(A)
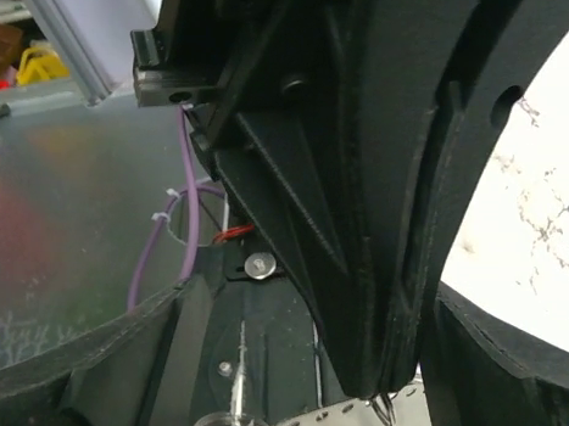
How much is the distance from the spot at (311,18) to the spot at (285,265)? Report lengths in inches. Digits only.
2.6
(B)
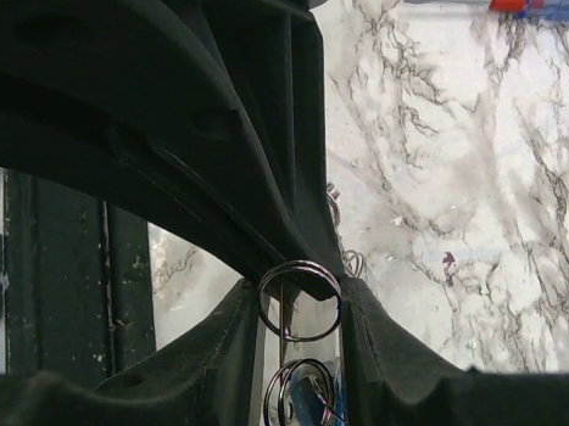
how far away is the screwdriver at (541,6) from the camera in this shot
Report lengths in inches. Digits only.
14.5
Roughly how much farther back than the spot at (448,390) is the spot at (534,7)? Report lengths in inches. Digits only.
13.2
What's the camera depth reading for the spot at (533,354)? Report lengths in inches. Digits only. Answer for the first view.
3.1
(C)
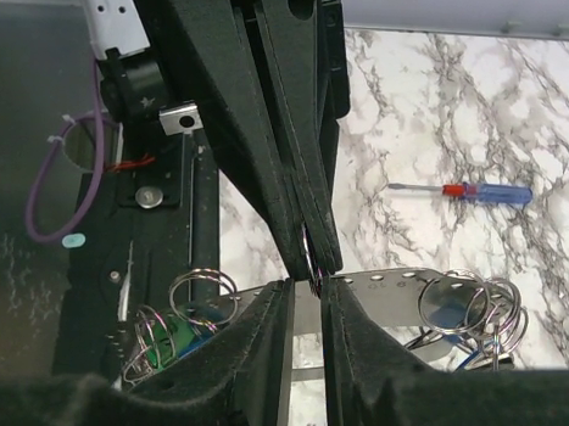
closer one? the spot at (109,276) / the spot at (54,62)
spot at (109,276)
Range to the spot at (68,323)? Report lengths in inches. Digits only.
19.2
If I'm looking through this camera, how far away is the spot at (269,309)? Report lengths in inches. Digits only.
4.5
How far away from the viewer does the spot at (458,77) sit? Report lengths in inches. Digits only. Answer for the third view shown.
28.4
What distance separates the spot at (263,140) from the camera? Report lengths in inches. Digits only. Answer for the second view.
4.7
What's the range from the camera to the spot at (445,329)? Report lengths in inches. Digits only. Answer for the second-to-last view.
12.8
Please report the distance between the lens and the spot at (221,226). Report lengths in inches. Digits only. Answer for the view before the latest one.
4.5
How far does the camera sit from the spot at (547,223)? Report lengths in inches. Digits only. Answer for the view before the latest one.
13.5
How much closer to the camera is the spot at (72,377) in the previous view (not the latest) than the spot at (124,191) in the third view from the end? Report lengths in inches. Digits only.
10.2
